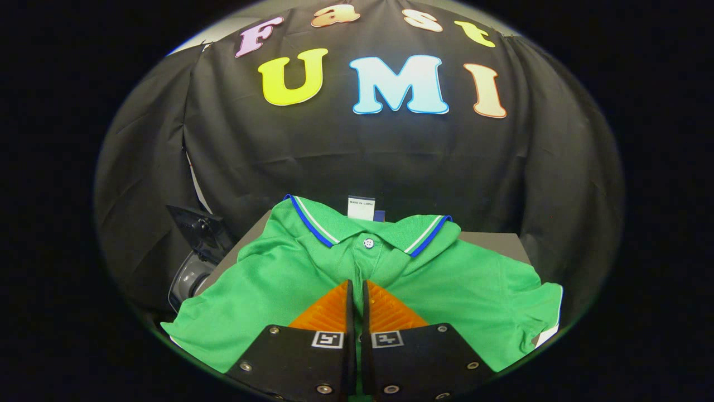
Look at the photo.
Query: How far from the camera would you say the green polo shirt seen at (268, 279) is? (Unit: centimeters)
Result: 13.5 cm
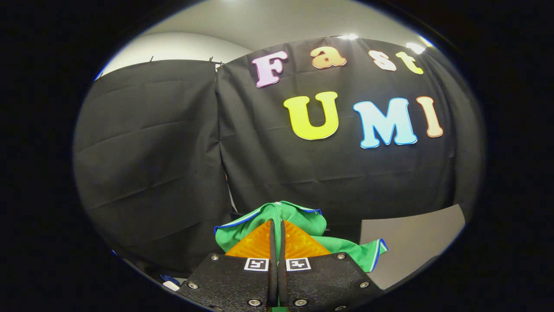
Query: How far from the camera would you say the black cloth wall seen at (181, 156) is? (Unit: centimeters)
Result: 69.4 cm
